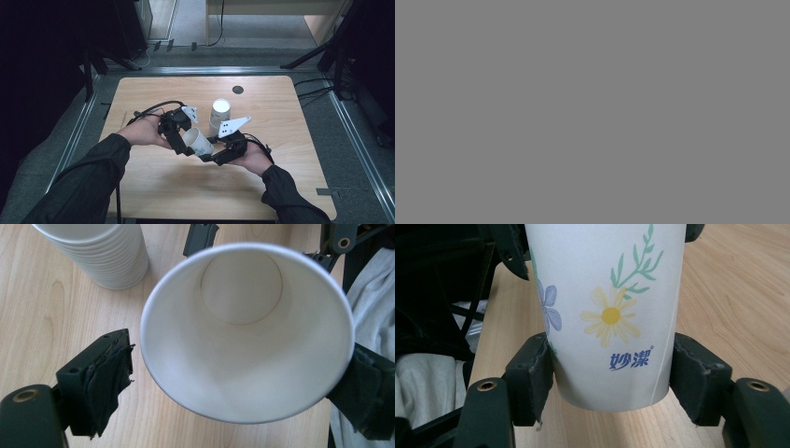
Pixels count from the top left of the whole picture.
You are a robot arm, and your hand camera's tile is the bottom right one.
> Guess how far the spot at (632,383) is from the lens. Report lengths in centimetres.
7.9 centimetres.
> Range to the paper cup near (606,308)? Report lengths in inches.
2.7 inches.
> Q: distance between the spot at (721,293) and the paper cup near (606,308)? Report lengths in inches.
10.7 inches.
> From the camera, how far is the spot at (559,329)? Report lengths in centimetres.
7.6 centimetres.
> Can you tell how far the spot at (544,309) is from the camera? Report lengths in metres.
0.079 metres.
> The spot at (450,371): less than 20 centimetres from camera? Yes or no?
No.
